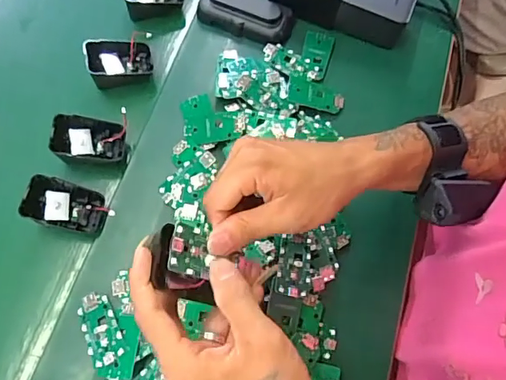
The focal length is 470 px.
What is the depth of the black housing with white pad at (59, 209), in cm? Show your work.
Edges: (25, 193), (106, 221)
Physical span ≈ 8.1 cm
Span in pixels = √((106 - 25)² + (221 - 193)²) = 86 px
Distance from the camera = focal length · physical span / span in pixels = 470 · 8.1 / 86 = 44.3 cm
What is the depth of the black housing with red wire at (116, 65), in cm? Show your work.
Edges: (85, 64), (153, 64)
Physical span ≈ 7.3 cm
Span in pixels = 153 - 85 = 68 px
Distance from the camera = focal length · physical span / span in pixels = 470 · 7.3 / 68 = 50.5 cm
